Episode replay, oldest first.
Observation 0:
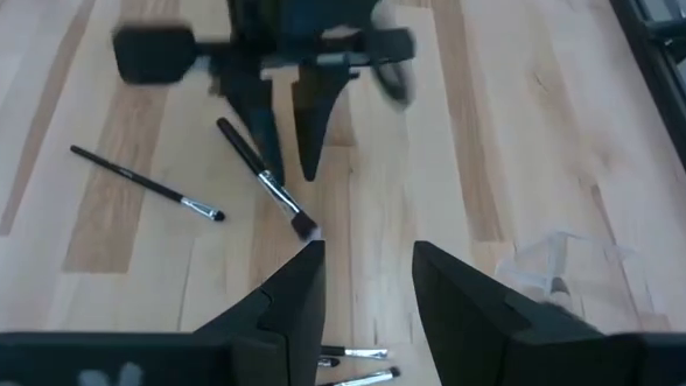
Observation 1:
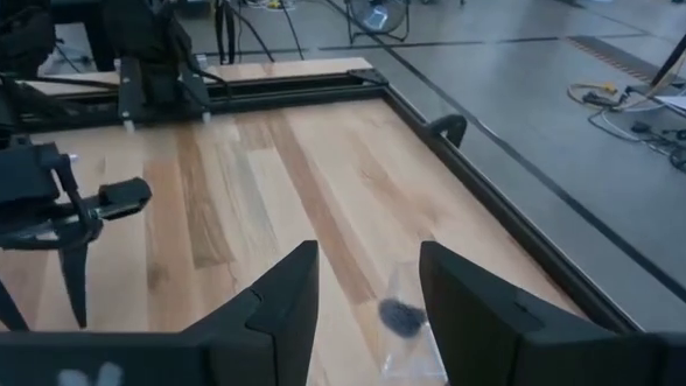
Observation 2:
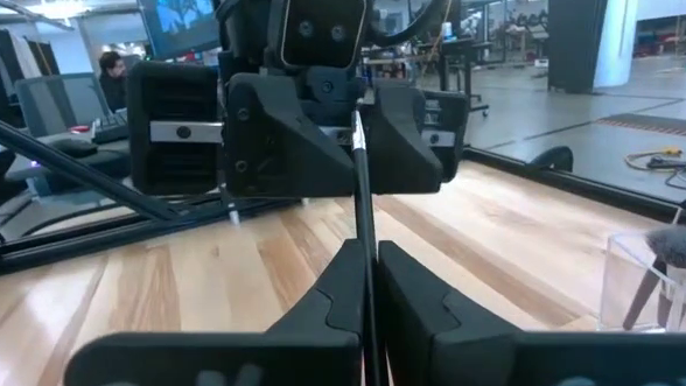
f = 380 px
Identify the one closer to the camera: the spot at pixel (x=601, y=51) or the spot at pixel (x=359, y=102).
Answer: The spot at pixel (x=359, y=102)
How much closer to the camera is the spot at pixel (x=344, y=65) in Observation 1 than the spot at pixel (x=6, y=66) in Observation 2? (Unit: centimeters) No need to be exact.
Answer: 248 cm
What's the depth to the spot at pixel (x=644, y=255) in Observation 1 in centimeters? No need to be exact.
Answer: 171 cm
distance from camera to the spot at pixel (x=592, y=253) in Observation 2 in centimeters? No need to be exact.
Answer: 37 cm
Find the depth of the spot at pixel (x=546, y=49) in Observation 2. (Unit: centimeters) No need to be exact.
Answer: 494 cm
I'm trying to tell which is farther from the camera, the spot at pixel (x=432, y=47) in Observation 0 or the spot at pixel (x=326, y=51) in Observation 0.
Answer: The spot at pixel (x=432, y=47) in Observation 0
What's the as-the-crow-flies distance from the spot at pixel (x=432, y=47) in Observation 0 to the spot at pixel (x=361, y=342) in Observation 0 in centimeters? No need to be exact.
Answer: 30 cm
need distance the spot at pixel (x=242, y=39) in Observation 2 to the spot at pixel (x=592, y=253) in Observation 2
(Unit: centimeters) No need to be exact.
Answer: 37 cm
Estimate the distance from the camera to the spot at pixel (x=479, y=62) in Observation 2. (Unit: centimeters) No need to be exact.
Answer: 516 cm
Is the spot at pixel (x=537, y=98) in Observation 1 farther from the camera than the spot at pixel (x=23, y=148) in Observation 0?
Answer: Yes
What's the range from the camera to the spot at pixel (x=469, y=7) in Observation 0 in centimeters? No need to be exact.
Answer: 43 cm
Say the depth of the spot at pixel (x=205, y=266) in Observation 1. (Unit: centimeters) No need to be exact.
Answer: 37 cm
